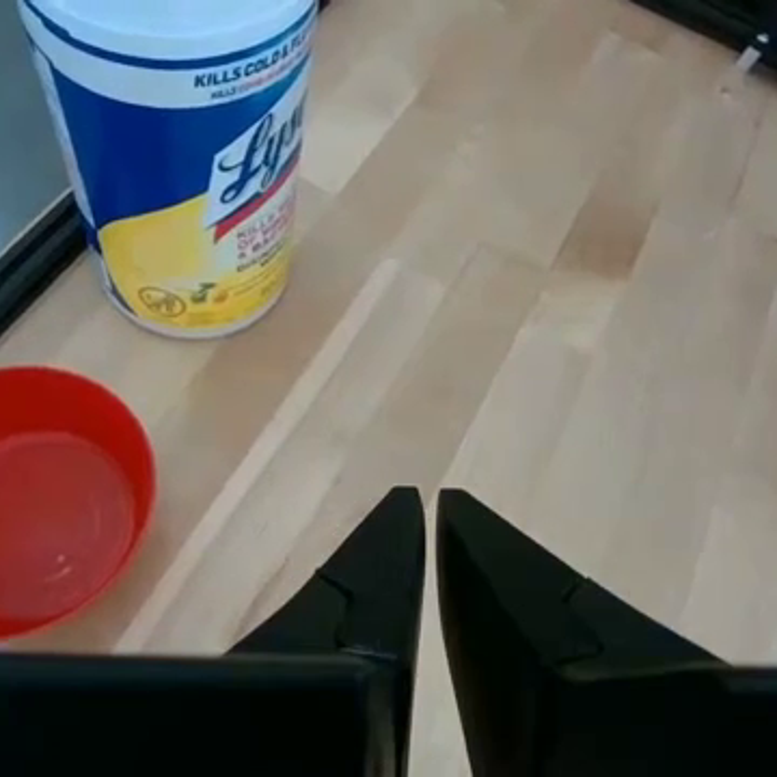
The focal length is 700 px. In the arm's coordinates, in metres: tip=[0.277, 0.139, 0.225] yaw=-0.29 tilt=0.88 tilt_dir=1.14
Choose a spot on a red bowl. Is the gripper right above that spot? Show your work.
Red bowl: at (5, 482)
Spot straight below the gripper: (302, 697)
Gap right in the image ≈ -0.147 m
Gap up in the image ≈ 0.093 m
Image right, in the arm's axes = (cos(yaw), sin(yaw)) = (cos(-0.29), sin(-0.29)) = (0.958, -0.286)
Image up, in the arm's axes = (-sin(yaw), cos(yaw)) = (0.286, 0.958)
Move = gap right × image right + gap up × image up = -0.147 × (0.958, -0.286) + 0.093 × (0.286, 0.958) = (-0.114, 0.131) m
Goal = tip + move = (0.277, 0.139) + (-0.114, 0.131) = (0.163, 0.270) m
Length of the move = √((-0.114)² + 0.131²) = 0.174 m
Lined up (within 0.02 m)? 0.174 ≥ 0.02, so no
